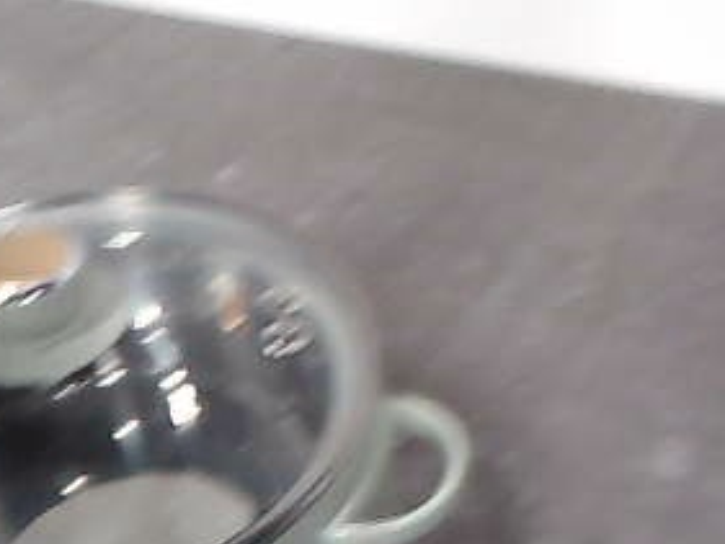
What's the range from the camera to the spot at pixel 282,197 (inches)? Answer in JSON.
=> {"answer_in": 29.9}
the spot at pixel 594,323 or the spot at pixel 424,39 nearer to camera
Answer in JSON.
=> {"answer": "spot at pixel 594,323"}
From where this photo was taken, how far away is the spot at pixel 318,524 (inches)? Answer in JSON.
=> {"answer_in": 15.1}
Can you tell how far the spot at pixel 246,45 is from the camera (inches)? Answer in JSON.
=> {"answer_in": 37.0}
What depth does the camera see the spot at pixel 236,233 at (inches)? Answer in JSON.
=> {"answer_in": 19.0}
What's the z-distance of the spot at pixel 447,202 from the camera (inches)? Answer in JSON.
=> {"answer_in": 29.2}
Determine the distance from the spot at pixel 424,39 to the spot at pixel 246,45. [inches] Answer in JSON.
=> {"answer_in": 5.6}
